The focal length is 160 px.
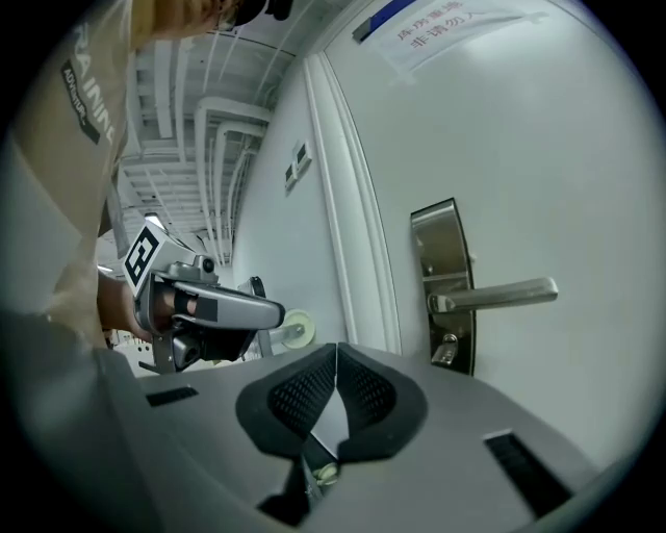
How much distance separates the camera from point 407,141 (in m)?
0.215

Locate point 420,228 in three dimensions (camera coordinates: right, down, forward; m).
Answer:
(0.127, -0.055, 0.215)

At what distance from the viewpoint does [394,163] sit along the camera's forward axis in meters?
0.242

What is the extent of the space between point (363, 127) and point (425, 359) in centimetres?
47.8

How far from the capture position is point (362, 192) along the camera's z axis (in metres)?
0.298

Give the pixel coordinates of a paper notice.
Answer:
(438, 25)

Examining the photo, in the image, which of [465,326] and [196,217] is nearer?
[465,326]

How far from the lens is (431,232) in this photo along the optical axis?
20.3cm

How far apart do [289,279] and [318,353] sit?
1.892ft

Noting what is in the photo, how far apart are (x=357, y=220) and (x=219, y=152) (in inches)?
58.10

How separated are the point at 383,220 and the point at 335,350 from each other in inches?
9.54

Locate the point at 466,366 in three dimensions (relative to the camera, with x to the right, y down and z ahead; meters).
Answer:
(0.185, 0.143, 0.160)

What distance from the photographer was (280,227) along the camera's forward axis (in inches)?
27.14

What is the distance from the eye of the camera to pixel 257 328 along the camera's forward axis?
0.129 m

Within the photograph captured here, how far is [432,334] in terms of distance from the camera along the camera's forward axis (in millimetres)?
206

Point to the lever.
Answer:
(501, 296)

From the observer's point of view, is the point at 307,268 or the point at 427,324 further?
the point at 307,268

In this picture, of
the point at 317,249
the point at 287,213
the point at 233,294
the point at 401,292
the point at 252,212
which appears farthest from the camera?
the point at 252,212

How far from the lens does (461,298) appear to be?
13.4cm

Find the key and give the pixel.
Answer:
[444, 352]
